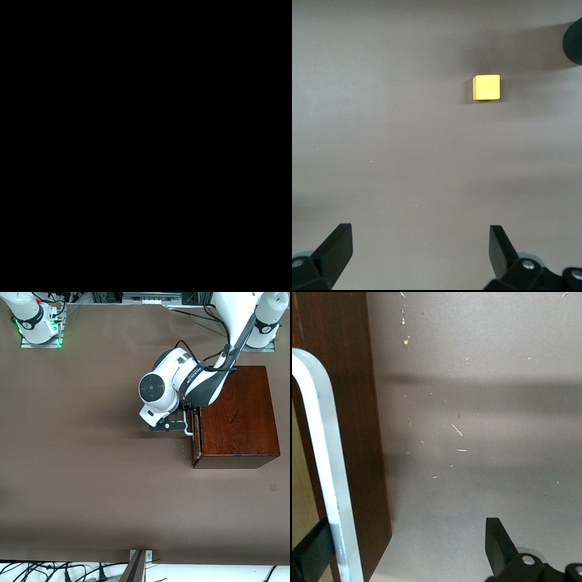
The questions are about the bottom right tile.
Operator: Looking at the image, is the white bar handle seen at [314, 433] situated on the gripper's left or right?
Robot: The white bar handle seen at [314, 433] is positioned to the gripper's left.
